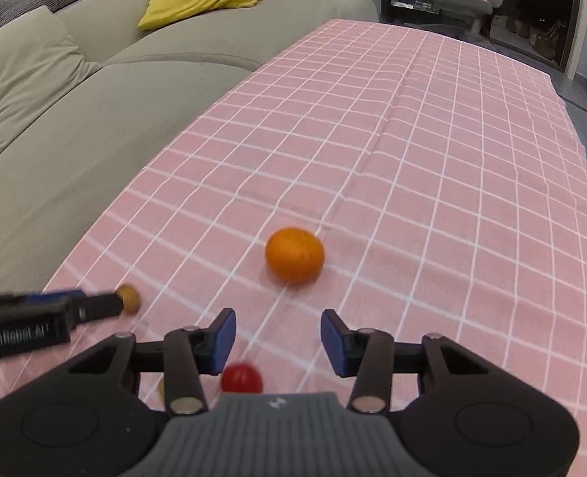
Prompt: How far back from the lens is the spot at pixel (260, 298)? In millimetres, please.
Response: about 237 mm

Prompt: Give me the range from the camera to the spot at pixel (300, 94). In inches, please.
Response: about 16.7 in

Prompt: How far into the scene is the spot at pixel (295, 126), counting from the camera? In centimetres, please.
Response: about 37.1 cm

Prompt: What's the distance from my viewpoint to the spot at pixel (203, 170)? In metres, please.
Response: about 0.336 m

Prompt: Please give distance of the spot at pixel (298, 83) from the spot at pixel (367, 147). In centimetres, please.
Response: about 19.6 cm

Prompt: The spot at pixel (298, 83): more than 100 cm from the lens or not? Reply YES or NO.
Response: NO

